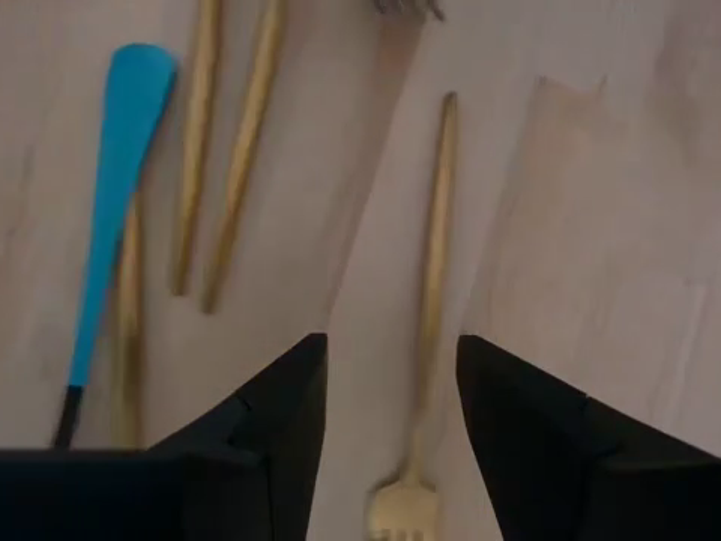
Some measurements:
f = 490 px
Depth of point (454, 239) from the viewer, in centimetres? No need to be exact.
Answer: I'd estimate 17 cm.
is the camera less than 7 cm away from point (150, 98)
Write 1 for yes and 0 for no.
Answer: 0
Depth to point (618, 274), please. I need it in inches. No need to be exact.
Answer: It's about 7 in away.
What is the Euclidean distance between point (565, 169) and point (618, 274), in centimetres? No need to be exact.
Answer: Straight line: 4 cm.
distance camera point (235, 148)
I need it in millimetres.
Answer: Maybe 161 mm.
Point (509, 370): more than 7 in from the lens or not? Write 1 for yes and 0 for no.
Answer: 0
